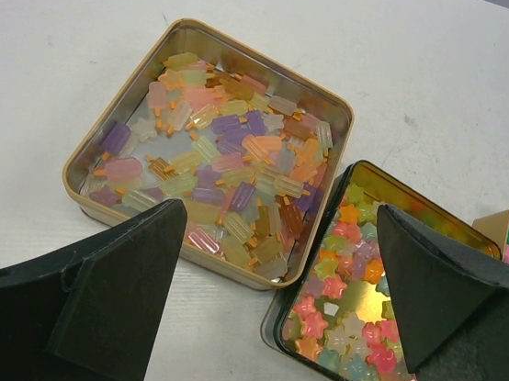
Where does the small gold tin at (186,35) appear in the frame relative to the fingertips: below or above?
above
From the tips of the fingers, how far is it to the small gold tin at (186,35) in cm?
25.4
